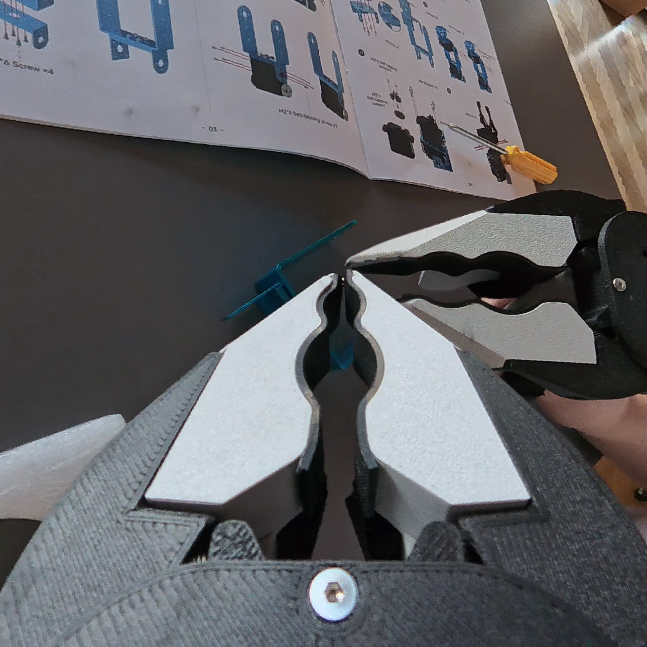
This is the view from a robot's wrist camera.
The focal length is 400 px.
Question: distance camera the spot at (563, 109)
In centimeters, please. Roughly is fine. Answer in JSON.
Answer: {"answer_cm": 45}

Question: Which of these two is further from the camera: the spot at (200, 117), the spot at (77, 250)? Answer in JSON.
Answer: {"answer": "spot at (200, 117)"}

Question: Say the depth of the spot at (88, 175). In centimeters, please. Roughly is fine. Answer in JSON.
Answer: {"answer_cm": 17}

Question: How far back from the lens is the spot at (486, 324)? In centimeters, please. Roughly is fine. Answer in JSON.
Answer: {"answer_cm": 15}

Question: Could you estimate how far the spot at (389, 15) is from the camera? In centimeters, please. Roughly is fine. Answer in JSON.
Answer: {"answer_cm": 30}

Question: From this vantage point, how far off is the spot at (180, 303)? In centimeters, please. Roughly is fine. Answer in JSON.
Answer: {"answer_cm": 18}

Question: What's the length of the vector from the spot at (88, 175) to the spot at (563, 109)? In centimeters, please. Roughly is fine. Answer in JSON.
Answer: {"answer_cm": 51}

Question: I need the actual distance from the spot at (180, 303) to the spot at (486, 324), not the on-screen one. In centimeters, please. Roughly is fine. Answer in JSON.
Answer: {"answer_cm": 13}

